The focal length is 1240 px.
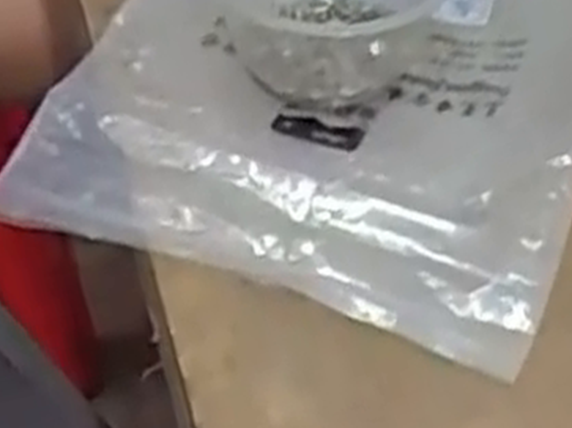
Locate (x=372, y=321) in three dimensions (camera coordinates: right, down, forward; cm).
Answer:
(3.4, 4.2, 48.1)

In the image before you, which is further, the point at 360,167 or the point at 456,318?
the point at 360,167

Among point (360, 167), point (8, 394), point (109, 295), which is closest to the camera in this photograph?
point (360, 167)

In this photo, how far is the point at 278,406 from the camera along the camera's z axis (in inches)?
18.25

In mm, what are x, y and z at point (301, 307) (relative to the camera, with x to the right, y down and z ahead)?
(6, 37, 490)

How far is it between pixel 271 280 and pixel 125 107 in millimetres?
128

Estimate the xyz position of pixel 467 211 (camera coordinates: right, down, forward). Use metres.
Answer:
(0.077, -0.001, 0.526)

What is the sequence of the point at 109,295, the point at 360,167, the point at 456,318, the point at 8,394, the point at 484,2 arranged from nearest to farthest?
the point at 456,318 → the point at 360,167 → the point at 484,2 → the point at 8,394 → the point at 109,295

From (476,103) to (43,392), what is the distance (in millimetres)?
486

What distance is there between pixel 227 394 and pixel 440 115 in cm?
17.8

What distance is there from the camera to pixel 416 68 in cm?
58.5

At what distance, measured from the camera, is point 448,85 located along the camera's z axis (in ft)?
1.91

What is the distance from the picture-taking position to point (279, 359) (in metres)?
0.48

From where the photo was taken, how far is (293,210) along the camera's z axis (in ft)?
1.73

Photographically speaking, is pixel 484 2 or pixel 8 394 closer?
pixel 484 2

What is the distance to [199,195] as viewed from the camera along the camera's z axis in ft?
1.75

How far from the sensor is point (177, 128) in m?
0.57

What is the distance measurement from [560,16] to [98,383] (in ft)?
2.56

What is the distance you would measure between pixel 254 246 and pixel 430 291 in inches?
3.00

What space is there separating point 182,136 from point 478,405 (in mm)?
189

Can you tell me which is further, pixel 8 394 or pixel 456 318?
pixel 8 394

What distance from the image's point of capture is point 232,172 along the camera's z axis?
536 mm

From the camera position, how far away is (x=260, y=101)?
0.57 m
